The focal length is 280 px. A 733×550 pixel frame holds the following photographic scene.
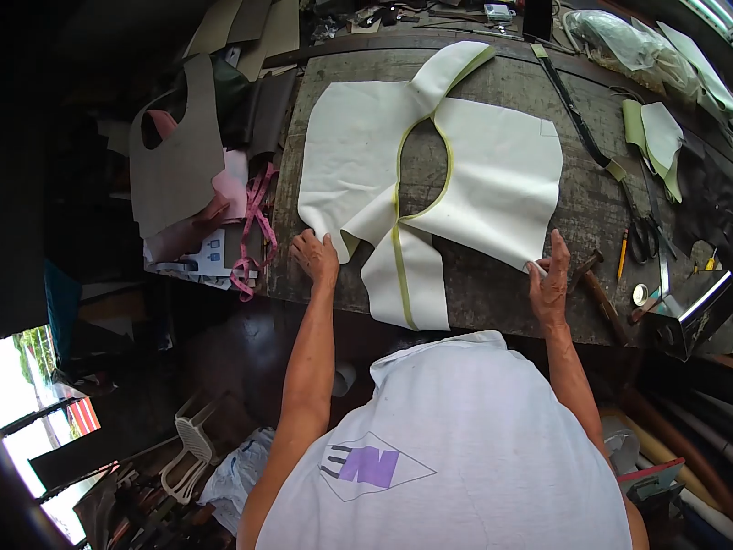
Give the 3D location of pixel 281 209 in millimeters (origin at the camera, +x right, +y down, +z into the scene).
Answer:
(-207, -158, 643)

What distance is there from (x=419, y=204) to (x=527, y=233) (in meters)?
0.23

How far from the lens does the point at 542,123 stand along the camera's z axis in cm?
45.9

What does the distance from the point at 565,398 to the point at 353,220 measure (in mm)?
488

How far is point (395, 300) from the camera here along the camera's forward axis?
0.58m

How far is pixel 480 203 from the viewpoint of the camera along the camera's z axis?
50.3cm

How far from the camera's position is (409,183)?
562 mm

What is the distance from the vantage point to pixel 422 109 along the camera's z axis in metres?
0.53

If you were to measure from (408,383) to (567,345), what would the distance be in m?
0.28

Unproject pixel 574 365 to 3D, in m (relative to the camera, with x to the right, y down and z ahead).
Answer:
(0.336, 0.146, 0.348)

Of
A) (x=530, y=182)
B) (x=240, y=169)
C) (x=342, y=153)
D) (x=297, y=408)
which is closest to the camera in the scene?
(x=297, y=408)

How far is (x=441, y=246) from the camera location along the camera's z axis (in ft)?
1.83

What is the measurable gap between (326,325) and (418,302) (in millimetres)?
197

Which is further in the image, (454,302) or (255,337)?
(255,337)

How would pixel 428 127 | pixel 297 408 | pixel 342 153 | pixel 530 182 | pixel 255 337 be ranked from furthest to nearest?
pixel 255 337 → pixel 342 153 → pixel 428 127 → pixel 530 182 → pixel 297 408

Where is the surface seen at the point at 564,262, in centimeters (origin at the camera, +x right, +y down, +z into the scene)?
(32.5, -2.6, 38.3)

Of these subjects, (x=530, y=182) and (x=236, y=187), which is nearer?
(x=530, y=182)

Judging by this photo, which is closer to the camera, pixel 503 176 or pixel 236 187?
pixel 503 176

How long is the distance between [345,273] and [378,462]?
444 millimetres

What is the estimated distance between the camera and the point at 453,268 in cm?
55.2

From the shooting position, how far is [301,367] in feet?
1.32

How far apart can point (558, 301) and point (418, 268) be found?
0.27 meters

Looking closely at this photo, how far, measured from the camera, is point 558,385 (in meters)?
0.35
